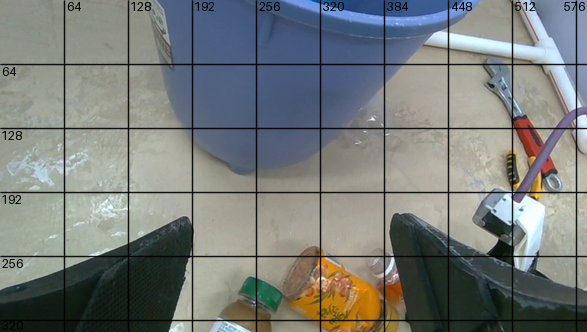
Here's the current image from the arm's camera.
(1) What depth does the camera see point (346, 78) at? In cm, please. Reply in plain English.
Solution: Estimated at 21.4 cm.
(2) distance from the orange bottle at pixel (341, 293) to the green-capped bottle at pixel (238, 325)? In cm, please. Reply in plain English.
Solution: Estimated: 9.6 cm.
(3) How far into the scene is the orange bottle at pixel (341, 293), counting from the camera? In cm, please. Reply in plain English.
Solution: I'd estimate 32.3 cm.
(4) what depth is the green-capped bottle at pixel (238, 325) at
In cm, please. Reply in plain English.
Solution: Roughly 30.3 cm from the viewpoint.
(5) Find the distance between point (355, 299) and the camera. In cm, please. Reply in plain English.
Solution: I'd estimate 32.8 cm.
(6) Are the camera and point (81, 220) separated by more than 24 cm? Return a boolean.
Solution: true
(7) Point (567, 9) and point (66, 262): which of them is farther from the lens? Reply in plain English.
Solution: It would be point (567, 9).
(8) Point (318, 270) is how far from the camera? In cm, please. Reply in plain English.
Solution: About 32.0 cm.
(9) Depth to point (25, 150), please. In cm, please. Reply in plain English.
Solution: About 36.0 cm.
